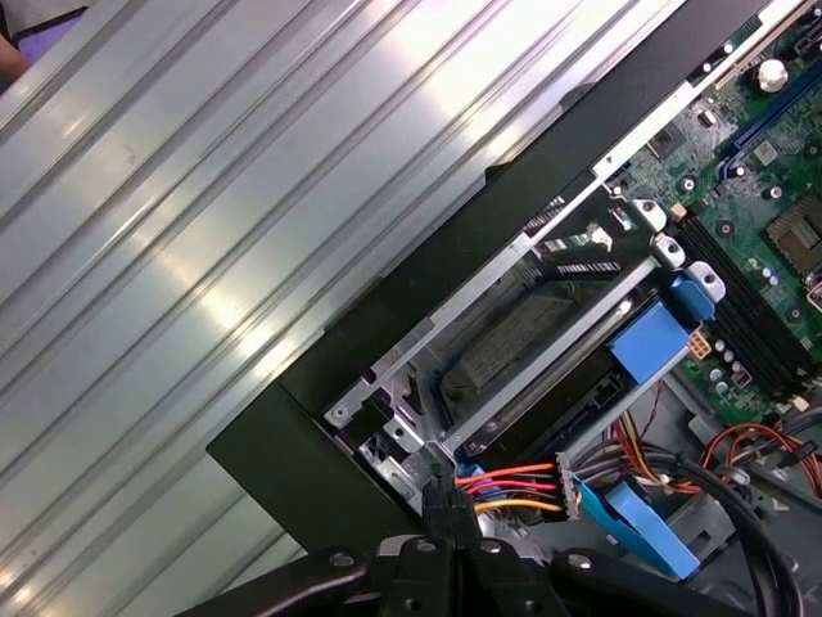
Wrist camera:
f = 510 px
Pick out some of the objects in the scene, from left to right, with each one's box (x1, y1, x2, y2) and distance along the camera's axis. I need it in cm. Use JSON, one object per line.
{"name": "blue plastic drive latch", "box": [457, 464, 505, 499], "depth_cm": 20.1}
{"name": "blue plastic drive latch", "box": [578, 482, 700, 580], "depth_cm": 16.2}
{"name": "blue plastic drive latch", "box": [609, 301, 690, 383], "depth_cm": 19.6}
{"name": "green motherboard", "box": [613, 31, 822, 423], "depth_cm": 34.1}
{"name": "black cable bundle", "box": [646, 451, 804, 617], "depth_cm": 24.9}
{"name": "blue plastic drive latch", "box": [670, 275, 715, 323], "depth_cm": 19.0}
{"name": "black memory slot", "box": [678, 217, 813, 396], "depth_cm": 34.3}

